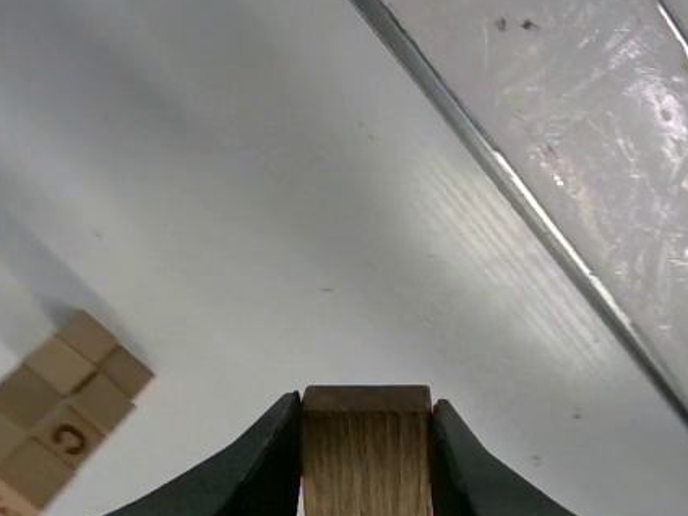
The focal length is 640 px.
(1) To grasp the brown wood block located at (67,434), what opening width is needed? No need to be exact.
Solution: around 3 centimeters
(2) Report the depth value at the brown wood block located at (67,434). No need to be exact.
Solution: around 34 centimeters
